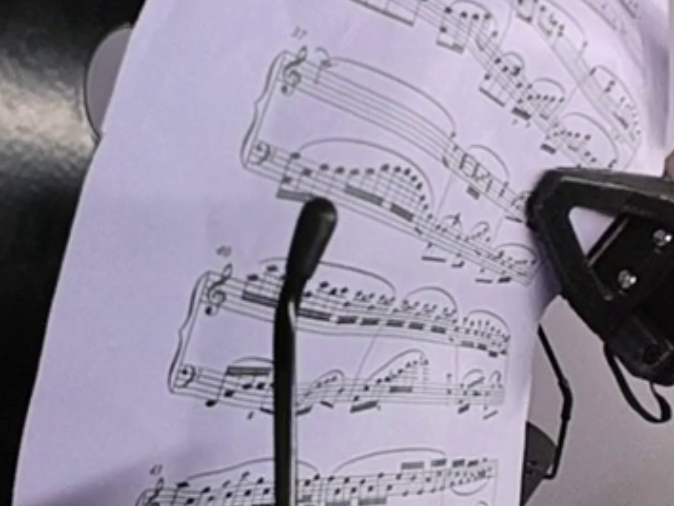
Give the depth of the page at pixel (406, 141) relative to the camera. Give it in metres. 0.151
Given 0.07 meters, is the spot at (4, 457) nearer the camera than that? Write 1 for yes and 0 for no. 0
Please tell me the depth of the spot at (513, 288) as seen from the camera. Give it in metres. 0.215
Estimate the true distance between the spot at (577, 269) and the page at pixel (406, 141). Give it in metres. 0.108
